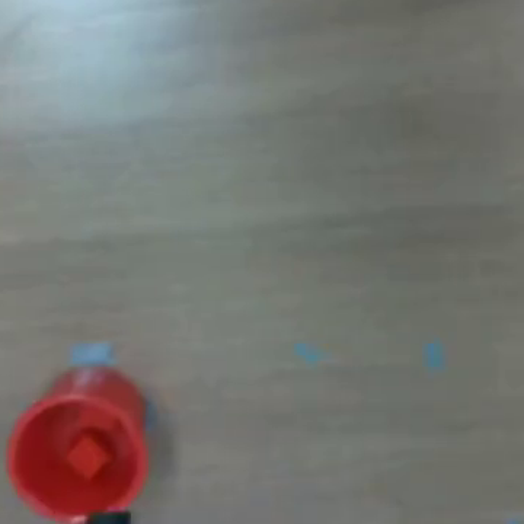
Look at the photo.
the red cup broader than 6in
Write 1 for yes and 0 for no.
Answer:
0
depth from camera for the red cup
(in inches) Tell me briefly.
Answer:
25.5in or so.
